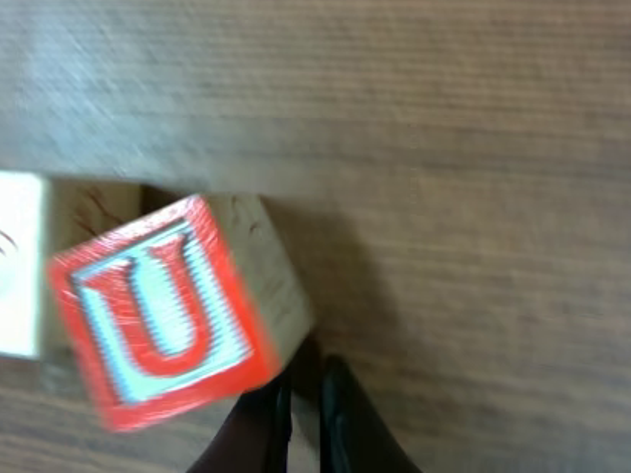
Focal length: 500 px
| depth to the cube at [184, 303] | 71 millimetres |
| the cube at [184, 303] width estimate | 38 millimetres |
